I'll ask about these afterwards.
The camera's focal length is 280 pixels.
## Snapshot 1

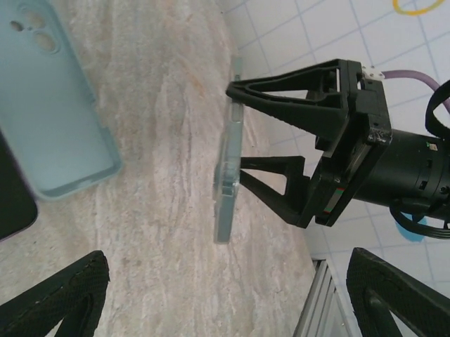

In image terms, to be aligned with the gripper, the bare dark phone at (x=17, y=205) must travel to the right.
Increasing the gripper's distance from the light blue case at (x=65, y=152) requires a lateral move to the right.
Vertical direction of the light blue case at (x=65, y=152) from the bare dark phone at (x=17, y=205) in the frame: up
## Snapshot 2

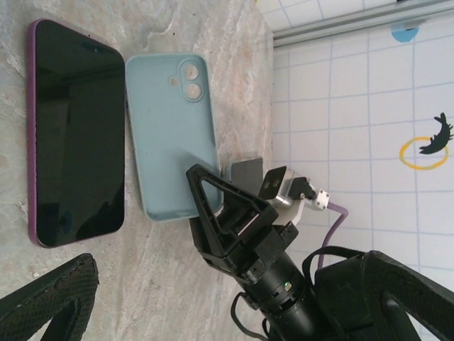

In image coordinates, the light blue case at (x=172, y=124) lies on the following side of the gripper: left.
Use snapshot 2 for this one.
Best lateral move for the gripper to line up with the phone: left.
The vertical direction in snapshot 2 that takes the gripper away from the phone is down.
